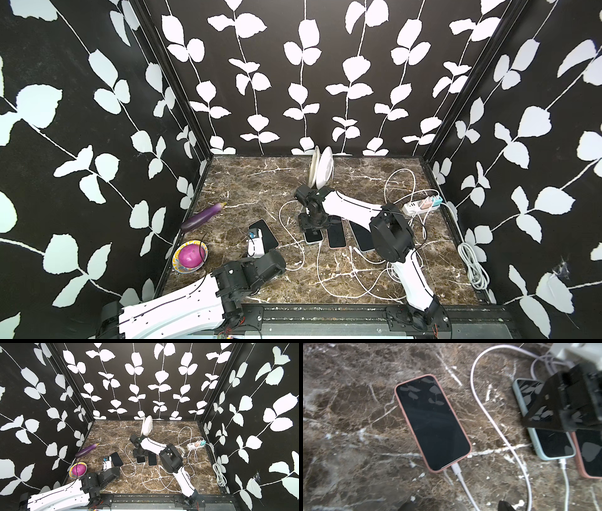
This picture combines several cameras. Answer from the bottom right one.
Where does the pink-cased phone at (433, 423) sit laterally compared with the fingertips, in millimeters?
left: 35 millimeters
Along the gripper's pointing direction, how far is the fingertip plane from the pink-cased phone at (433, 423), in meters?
roughly 0.130 meters
